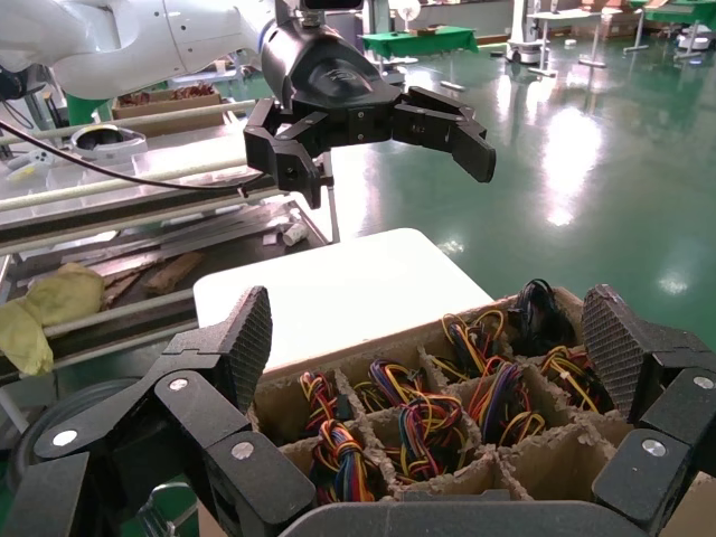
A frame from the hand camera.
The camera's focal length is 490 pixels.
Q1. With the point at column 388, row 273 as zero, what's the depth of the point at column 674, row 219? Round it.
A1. Roughly 1.4 meters farther from the camera.

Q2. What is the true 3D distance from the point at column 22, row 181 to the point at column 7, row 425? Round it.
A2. Around 1.0 meters.

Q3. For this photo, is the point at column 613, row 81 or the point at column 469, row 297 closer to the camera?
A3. The point at column 469, row 297.

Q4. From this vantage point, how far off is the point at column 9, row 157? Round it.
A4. The camera is 1.7 meters from the point at column 9, row 157.

